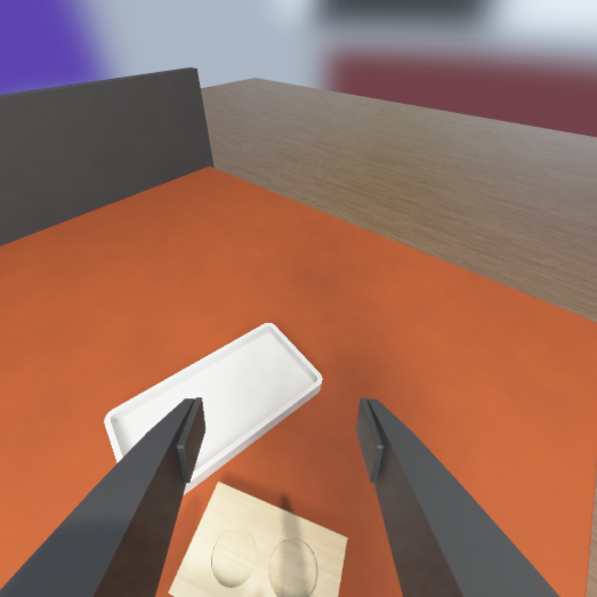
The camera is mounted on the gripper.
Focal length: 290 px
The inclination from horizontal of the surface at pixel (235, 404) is 0°.
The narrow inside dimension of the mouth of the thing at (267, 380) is 8.0 centimeters.
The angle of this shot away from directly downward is 44°.
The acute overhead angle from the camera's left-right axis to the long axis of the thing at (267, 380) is 39°.
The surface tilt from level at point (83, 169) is 90°.
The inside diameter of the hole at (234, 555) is 2.9 centimeters.
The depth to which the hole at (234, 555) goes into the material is 0.3 centimeters.
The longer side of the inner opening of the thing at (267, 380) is 16.1 centimeters.
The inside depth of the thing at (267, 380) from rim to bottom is 1.1 centimeters.
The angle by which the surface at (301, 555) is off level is 0°.
